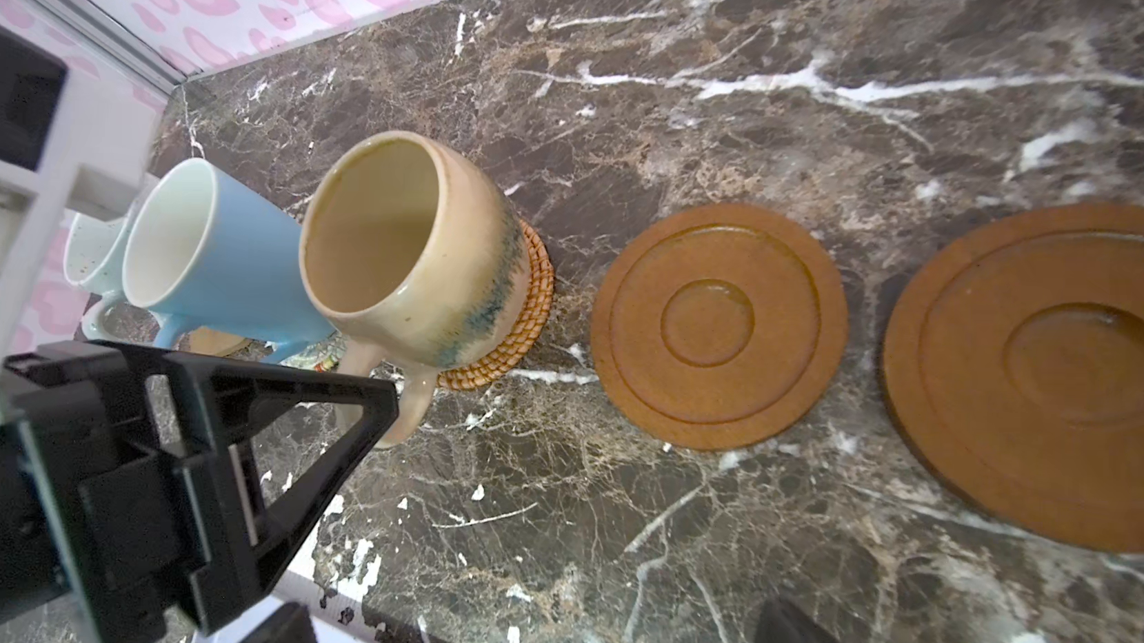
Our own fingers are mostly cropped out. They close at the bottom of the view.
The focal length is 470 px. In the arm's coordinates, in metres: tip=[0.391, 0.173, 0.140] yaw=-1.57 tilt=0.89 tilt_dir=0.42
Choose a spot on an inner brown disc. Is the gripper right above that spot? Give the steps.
Inner brown disc: at (719, 325)
Going straight down, the gripper lands at: (660, 573)
Error right in the picture ≈ 0.037 m
Error up in the picture ≈ 0.100 m
Picture right, in the arm's axes = (cos(yaw), sin(yaw)) = (cos(-1.57), sin(-1.57)) = (0.001, -1.000)
Picture up, in the arm's axes = (-sin(yaw), cos(yaw)) = (1.000, 0.001)
Move = error right × picture right + error up × picture up = 0.037 × (0.001, -1.000) + 0.100 × (1.000, 0.001) = (0.100, -0.037) m
Goal = tip + move = (0.391, 0.173) + (0.100, -0.037) = (0.491, 0.136) m
Distance to move = √(0.100² + (-0.037)²) = 0.107 m
Lined up (within 0.02 m)? 0.107 ≥ 0.02, so no
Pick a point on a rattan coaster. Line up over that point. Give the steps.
Rattan coaster: at (529, 308)
Going straight down, the gripper lands at: (660, 573)
Error right in the picture ≈ -0.051 m
Error up in the picture ≈ 0.119 m
Picture right, in the arm's axes = (cos(yaw), sin(yaw)) = (cos(-1.57), sin(-1.57)) = (0.001, -1.000)
Picture up, in the arm's axes = (-sin(yaw), cos(yaw)) = (1.000, 0.001)
Move = error right × picture right + error up × picture up = -0.051 × (0.001, -1.000) + 0.119 × (1.000, 0.001) = (0.119, 0.051) m
Goal = tip + move = (0.391, 0.173) + (0.119, 0.051) = (0.510, 0.224) m
Distance to move = √(0.119² + 0.051²) = 0.129 m
Already lined up (within 0.02 m)? 0.129 ≥ 0.02, so no
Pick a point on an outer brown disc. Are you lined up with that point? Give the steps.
Outer brown disc: at (1064, 370)
Going straight down, the gripper lands at: (660, 573)
Error right in the picture ≈ 0.142 m
Error up in the picture ≈ 0.064 m
Picture right, in the arm's axes = (cos(yaw), sin(yaw)) = (cos(-1.57), sin(-1.57)) = (0.001, -1.000)
Picture up, in the arm's axes = (-sin(yaw), cos(yaw)) = (1.000, 0.001)
Move = error right × picture right + error up × picture up = 0.142 × (0.001, -1.000) + 0.064 × (1.000, 0.001) = (0.064, -0.142) m
Goal = tip + move = (0.391, 0.173) + (0.064, -0.142) = (0.455, 0.031) m
Distance to move = √(0.064² + (-0.142)²) = 0.156 m
Lined up (within 0.02 m)? 0.156 ≥ 0.02, so no
